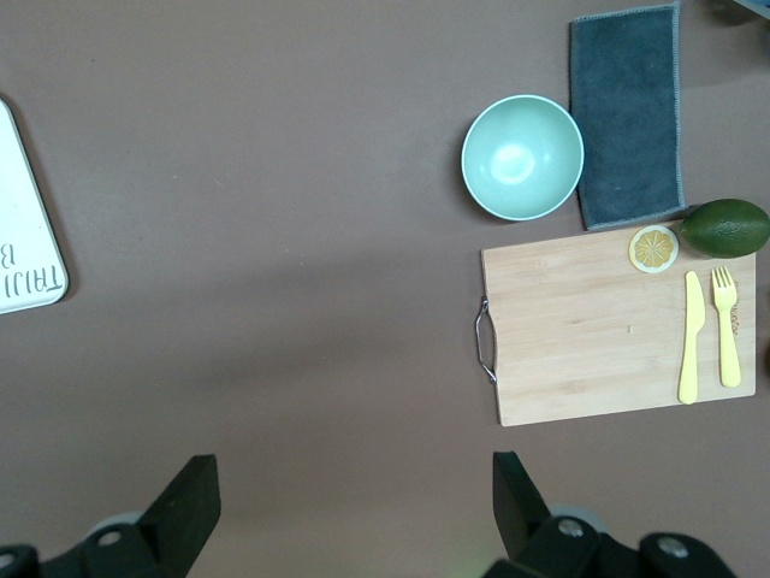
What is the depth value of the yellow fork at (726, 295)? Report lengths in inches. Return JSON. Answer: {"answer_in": 22.3}
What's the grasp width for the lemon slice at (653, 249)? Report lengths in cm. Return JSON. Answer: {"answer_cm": 5.8}
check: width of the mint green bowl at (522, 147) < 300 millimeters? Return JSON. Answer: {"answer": true}
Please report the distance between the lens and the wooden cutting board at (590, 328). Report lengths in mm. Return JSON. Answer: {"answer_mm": 584}
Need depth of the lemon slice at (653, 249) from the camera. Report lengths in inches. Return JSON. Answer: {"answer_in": 22.1}
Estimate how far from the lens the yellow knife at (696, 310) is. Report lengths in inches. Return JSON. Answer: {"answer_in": 22.6}
